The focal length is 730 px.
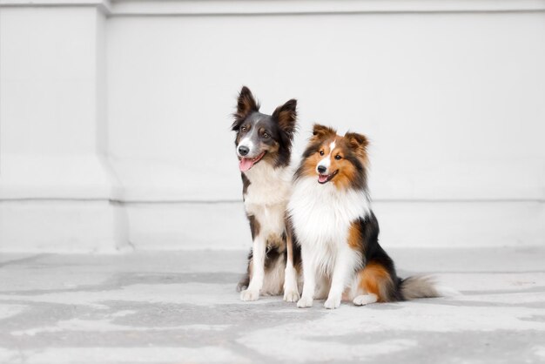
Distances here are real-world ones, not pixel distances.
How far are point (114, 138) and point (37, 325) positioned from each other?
3.84m

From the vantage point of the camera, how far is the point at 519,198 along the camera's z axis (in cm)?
679

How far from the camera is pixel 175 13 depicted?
22.7ft

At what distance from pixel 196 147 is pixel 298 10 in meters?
1.60

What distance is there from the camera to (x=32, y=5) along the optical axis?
663 centimetres

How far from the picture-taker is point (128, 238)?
269 inches

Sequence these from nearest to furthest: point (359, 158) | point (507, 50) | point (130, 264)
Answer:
point (359, 158) < point (130, 264) < point (507, 50)

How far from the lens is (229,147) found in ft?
22.7

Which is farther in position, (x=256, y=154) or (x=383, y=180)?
(x=383, y=180)

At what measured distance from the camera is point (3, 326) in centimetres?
325

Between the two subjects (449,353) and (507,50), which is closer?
(449,353)

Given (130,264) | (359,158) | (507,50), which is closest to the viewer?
(359,158)

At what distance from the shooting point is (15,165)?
661 centimetres

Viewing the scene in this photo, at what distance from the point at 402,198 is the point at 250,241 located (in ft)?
4.83

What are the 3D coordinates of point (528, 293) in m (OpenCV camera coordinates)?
(1.49, 0.65, 4.29)

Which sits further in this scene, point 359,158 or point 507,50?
point 507,50

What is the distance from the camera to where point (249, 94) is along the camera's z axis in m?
4.30

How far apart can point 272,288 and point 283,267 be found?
146mm

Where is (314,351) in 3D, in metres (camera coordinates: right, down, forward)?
(0.16, 0.64, 2.79)

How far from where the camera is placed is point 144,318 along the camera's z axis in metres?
3.49

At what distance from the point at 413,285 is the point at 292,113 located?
3.93 feet

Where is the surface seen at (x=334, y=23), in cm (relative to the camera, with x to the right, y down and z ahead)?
(59, -149, 693)

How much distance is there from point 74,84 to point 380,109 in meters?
2.83
